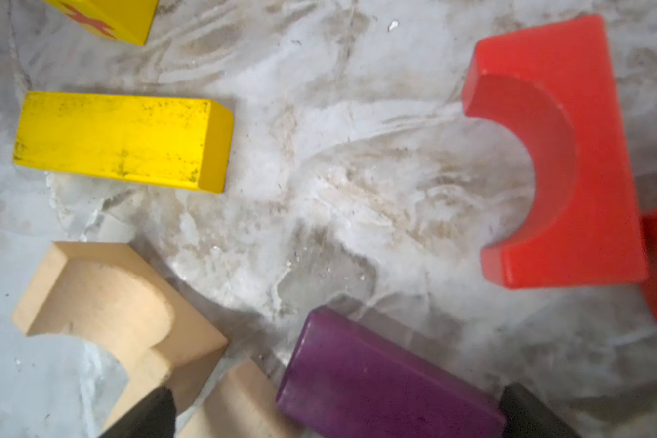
### Dragging the red arch @ x=579, y=151 to the left in the image: away from the centre or toward the centre?
toward the centre

### To slide the red arch @ x=579, y=151 horizontally in the image until it touches the lone purple brick @ x=389, y=413, which way does the red arch @ x=579, y=151 move, right or left?
left

